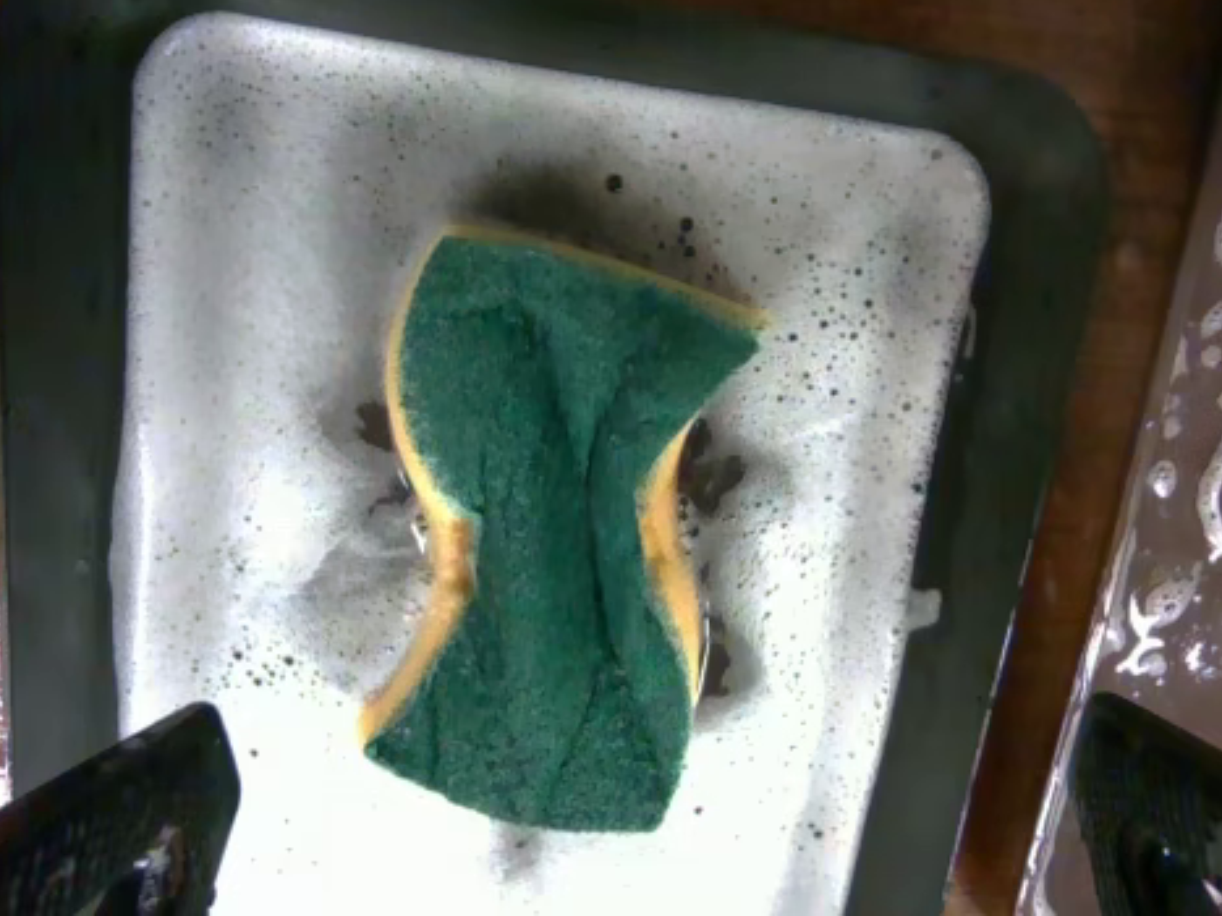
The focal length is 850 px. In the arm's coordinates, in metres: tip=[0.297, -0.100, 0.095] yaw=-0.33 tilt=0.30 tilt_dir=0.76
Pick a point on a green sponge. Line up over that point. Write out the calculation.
Green sponge: at (561, 537)
Where the gripper would land: (607, 553)
Gap right in the picture ≈ -0.009 m
Gap up in the picture ≈ 0.004 m
Picture right, in the arm's axes = (cos(yaw), sin(yaw)) = (cos(-0.33), sin(-0.33)) = (0.946, -0.324)
Picture up, in the arm's axes = (-sin(yaw), cos(yaw)) = (0.324, 0.946)
Move = gap right × picture right + gap up × picture up = -0.009 × (0.946, -0.324) + 0.004 × (0.324, 0.946) = (-0.007, 0.007) m
Target = tip + move = (0.297, -0.100) + (-0.007, 0.007) = (0.290, -0.093) m
Length of the move = √((-0.007)² + 0.007²) = 0.010 m
Lined up before the move (within 0.02 m)? 0.010 < 0.02, so yes
